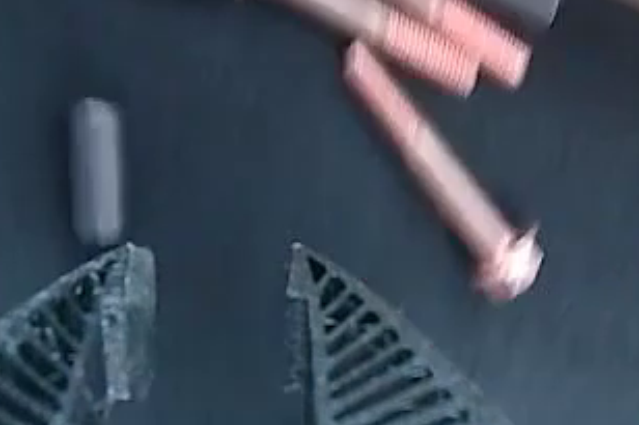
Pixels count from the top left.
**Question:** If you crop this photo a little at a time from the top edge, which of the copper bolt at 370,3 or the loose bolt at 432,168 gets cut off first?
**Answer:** the copper bolt

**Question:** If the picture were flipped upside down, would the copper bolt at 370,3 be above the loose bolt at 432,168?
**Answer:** no

